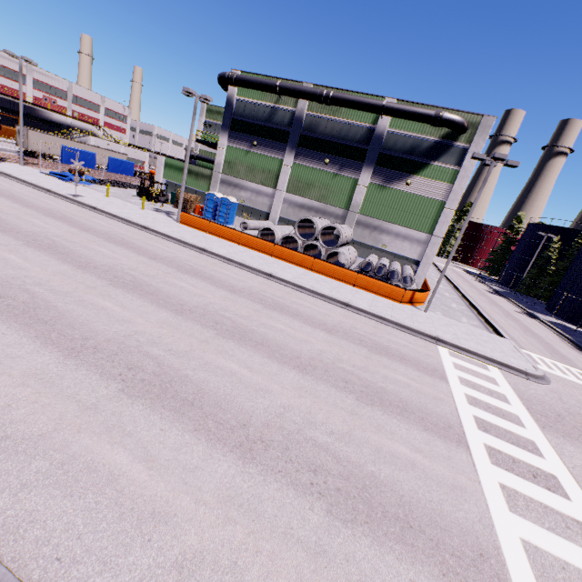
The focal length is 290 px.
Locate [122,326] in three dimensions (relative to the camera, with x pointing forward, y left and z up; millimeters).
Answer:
(8859, 5136, -1094)

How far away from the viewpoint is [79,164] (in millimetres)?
22438

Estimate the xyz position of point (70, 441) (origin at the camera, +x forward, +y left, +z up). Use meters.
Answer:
(5.16, 3.91, -2.67)

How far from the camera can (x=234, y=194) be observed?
32656mm

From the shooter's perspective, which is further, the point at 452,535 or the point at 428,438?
the point at 428,438

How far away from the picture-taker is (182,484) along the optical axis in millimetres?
5004

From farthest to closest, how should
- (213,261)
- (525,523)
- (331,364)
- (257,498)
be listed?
(213,261) → (331,364) → (525,523) → (257,498)

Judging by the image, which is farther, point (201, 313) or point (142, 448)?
point (201, 313)

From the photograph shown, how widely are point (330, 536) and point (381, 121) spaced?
2961 cm

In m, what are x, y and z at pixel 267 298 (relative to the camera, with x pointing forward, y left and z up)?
(14.58, 1.16, -0.39)

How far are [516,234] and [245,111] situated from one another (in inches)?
2436

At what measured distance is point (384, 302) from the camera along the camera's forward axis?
62.8 feet

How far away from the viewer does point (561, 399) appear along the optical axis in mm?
12898

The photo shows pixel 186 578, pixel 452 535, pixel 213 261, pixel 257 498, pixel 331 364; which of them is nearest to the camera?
pixel 186 578

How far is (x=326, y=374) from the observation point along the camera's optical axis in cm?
953

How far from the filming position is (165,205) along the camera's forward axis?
33.0m

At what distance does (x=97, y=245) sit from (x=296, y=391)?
13128mm

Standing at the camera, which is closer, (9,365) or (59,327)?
(9,365)

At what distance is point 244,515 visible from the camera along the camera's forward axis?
190 inches

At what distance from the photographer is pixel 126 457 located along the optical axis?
517 centimetres

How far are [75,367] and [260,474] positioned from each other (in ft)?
16.2

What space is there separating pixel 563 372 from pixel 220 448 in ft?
66.1

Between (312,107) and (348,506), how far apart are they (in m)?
31.3
